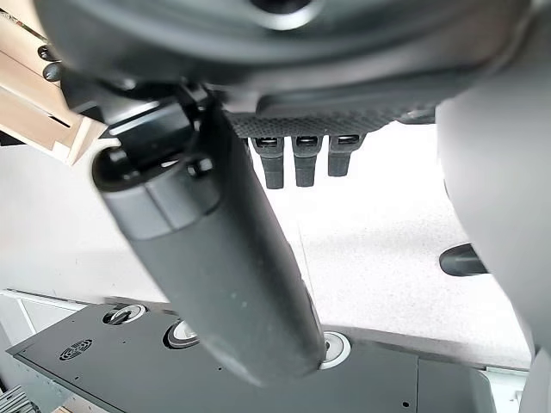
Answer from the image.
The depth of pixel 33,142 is 15.6 inches.
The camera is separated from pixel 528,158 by 3.6 inches.
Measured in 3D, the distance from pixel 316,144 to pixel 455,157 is 2.5 inches.
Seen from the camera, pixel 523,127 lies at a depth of 3.4 inches.
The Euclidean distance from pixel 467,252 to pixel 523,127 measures 21.9 inches.
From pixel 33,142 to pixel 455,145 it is 21.0 inches.
